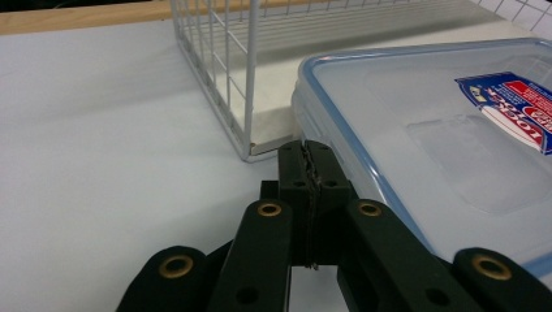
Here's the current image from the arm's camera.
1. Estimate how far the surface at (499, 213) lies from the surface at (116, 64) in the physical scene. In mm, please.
about 267 mm
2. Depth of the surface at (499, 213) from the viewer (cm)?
about 9.6 cm
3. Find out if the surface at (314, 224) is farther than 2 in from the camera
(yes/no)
yes
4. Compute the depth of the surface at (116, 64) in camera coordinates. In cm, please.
about 23.2 cm
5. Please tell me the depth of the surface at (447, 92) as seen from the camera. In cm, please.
about 13.5 cm
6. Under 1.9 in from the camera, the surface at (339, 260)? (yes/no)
no
